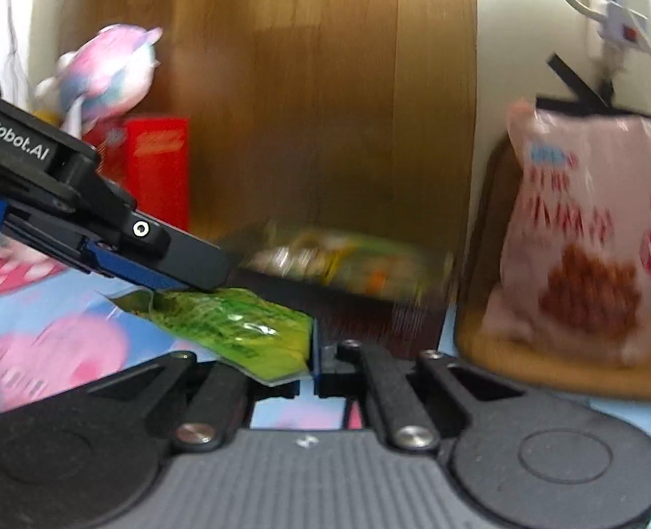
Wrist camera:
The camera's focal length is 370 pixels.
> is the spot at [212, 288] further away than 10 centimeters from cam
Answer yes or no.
yes
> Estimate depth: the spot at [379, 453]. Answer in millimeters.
The spot at [379, 453] sits about 55 millimeters away.
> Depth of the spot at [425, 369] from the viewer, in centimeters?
That's 9 centimeters.
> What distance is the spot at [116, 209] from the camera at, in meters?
Estimated at 0.15 meters.
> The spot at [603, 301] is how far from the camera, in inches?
Estimated at 10 inches.
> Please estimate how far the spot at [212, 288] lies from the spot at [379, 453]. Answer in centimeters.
Best guess: 14 centimeters.
